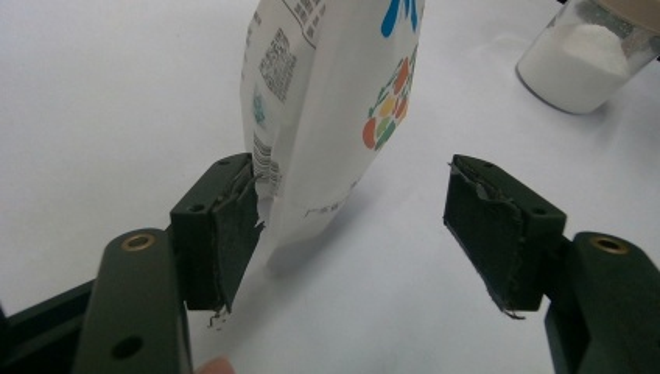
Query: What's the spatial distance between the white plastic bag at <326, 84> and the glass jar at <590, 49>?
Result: about 27.1 cm
